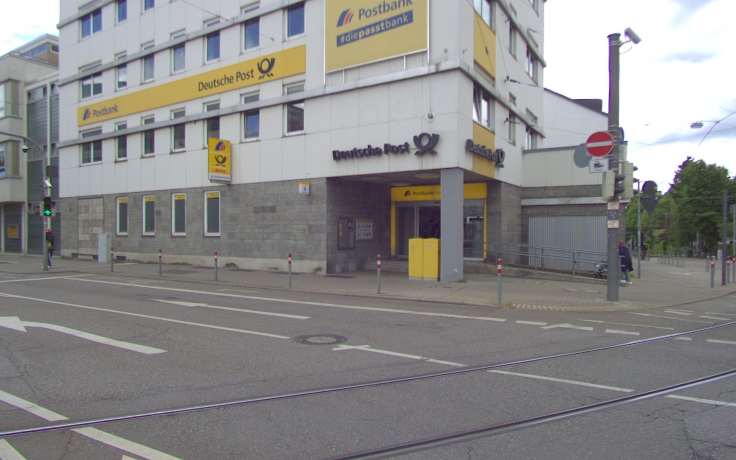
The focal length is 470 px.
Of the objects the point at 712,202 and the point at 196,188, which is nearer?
the point at 196,188

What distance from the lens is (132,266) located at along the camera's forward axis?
2168 cm

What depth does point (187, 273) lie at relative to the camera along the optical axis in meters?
17.9

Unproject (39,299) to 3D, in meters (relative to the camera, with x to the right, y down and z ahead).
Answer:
(-7.70, 1.59, 10.58)

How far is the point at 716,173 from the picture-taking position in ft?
251

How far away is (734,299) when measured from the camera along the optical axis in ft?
40.3

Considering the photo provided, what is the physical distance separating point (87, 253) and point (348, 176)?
55.4 feet

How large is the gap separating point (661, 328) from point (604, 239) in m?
12.6

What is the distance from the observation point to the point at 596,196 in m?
19.5

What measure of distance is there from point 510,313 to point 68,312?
8.49m

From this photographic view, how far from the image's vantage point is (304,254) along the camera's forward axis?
676 inches

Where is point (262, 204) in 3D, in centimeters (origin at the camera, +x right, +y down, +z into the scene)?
(-418, -99, 1827)

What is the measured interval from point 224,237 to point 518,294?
1240 cm

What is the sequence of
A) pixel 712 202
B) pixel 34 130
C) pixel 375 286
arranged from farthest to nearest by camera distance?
pixel 712 202, pixel 34 130, pixel 375 286

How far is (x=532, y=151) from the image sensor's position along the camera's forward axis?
68.6ft

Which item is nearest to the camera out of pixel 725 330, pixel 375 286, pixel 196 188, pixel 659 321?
pixel 725 330

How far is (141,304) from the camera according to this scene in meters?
10.0

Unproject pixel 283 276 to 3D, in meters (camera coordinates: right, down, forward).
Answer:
(-2.97, 1.58, 16.40)

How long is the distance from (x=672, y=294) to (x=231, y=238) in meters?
15.1

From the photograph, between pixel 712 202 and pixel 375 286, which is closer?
pixel 375 286

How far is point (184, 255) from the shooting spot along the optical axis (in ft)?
68.0

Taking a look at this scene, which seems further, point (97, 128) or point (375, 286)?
point (97, 128)

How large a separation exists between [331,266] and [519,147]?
31.9 feet
